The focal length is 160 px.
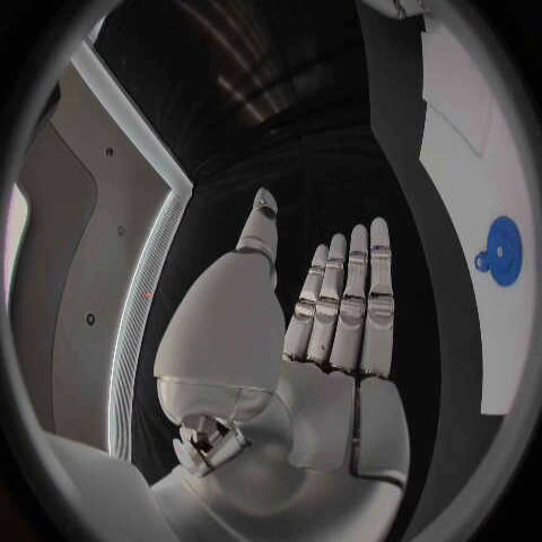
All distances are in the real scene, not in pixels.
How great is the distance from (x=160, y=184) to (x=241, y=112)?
97.4 centimetres

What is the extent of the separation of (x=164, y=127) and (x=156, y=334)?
1.53 m

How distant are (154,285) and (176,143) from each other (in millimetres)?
1162

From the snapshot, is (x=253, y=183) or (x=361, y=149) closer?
(x=361, y=149)

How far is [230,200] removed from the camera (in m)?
1.12

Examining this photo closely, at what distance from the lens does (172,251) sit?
131.7cm

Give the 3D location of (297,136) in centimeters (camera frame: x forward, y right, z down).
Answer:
(102.6, 19.7, -86.5)

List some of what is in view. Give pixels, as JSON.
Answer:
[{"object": "disc", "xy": [501, 252]}]

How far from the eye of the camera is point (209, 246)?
106.4 cm

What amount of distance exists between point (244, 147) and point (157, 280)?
4.374 ft

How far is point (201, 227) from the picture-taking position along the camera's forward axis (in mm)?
1189

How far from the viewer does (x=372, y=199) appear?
663 millimetres

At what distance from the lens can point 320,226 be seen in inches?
29.42

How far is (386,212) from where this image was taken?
613 millimetres

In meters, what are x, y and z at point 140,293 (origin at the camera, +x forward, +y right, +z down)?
(1.154, -1.286, 0.166)

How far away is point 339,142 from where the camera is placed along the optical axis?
84.9 centimetres
